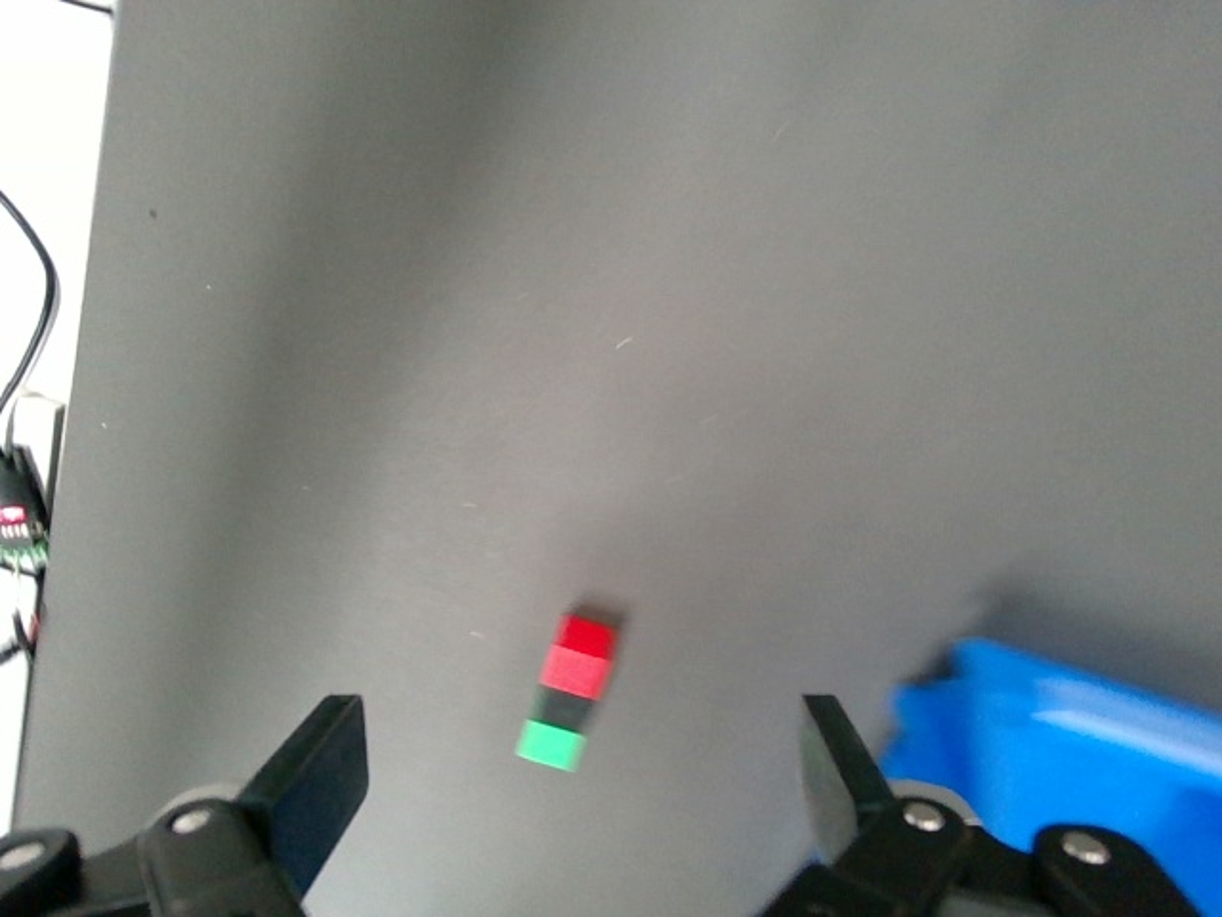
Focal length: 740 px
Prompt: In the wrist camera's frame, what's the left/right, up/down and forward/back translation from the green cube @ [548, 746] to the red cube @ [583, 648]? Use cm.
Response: Right 2.5 centimeters, up 7.3 centimeters, back 2.1 centimeters

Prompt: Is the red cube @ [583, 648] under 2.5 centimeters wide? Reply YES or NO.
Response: NO

